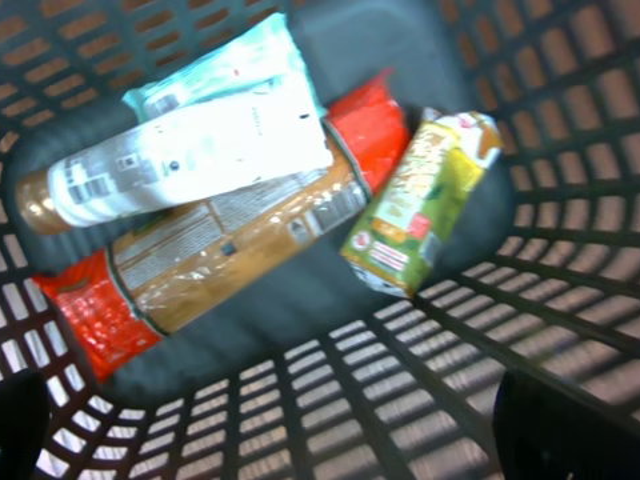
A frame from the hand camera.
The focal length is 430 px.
Can you tell how far the packet located at (x=403, y=228) is from the camera? Roughly is fine. Answer in a sentence. -> From where the picture was taken, the packet located at (x=403, y=228) is about 289 millimeters away.
how much do we shift the wrist sideways to center the fingers on the packet located at (x=403, y=228)
Roughly is fine. Answer in a sentence. -> The left/right displacement of the packet located at (x=403, y=228) relative to the tool tip is 93 millimeters to the right.
